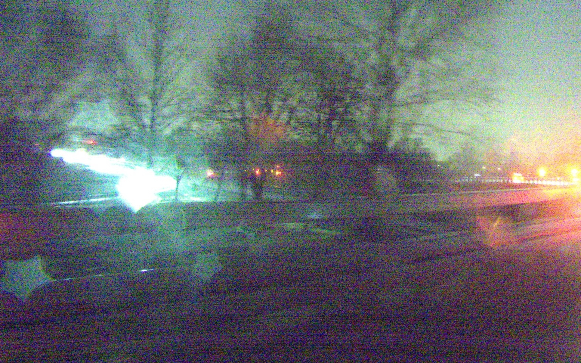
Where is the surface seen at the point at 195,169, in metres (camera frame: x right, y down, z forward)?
(-5.20, -0.64, 20.52)

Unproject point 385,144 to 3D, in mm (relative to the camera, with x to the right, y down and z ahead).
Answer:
(3315, -1233, 12659)

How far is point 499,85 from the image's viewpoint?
13.4 m

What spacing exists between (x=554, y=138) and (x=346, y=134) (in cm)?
676

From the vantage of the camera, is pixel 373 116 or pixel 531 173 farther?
pixel 531 173

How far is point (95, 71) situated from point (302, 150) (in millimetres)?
16089

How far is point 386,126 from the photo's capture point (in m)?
12.9

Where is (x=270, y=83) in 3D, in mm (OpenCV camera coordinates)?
(-681, -3269, 12699)

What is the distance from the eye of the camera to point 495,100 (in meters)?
13.2

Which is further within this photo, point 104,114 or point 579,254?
point 104,114

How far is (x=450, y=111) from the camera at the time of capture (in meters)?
15.5

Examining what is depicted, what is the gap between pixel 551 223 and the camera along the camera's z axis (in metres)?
4.99

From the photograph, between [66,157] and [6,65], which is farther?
[66,157]

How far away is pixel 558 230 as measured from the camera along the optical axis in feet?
16.5

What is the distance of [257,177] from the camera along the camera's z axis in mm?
27718

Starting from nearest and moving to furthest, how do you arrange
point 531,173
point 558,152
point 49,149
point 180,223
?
point 558,152
point 49,149
point 180,223
point 531,173

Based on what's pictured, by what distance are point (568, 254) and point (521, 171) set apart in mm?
82995

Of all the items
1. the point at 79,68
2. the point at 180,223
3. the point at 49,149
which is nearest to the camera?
the point at 79,68

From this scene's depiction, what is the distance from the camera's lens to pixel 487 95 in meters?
13.4

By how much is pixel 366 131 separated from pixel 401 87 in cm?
216

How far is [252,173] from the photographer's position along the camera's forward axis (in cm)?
2637

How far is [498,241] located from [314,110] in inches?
354

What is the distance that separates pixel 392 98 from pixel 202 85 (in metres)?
10.1
